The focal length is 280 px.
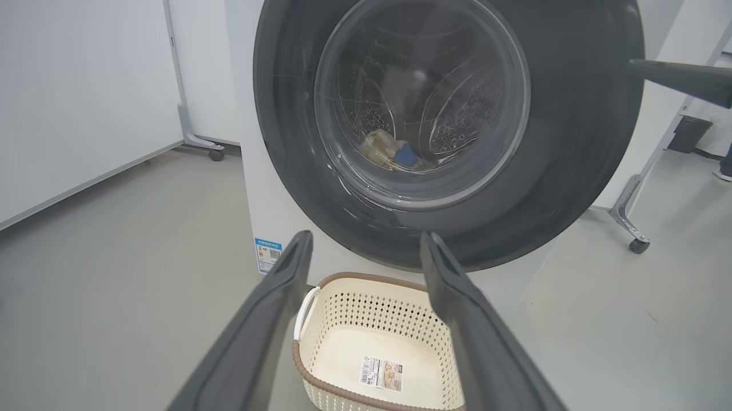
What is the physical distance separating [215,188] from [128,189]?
0.967 ft

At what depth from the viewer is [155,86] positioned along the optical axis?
1117mm

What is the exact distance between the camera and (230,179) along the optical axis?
110.7 cm

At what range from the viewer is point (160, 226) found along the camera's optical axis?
0.828m

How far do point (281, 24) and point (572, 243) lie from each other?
1090 mm

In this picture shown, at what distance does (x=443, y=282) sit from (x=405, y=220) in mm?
412

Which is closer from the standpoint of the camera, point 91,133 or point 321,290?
point 321,290

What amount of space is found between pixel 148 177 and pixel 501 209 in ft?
4.035

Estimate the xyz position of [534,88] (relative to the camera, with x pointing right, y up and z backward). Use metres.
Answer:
(0.219, 0.144, -0.356)

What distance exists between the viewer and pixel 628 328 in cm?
67.3

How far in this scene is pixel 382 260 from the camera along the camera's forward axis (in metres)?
0.509

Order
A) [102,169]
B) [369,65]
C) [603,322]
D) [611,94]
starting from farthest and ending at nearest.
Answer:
[102,169] > [603,322] > [369,65] > [611,94]

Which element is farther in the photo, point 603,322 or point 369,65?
point 603,322

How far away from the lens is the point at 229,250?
0.776m

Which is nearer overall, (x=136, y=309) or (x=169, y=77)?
(x=136, y=309)

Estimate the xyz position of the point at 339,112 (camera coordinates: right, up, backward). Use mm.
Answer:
(-45, 154, -493)

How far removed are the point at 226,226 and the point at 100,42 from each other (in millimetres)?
743

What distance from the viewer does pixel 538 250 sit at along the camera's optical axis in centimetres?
48.7

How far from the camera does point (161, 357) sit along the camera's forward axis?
1.700 ft

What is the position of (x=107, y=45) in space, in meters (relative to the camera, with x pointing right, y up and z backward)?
(-0.867, 0.518, -0.882)

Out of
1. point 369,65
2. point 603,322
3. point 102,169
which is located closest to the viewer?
point 369,65

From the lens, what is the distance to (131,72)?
3.269 feet

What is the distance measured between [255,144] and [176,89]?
107.4cm
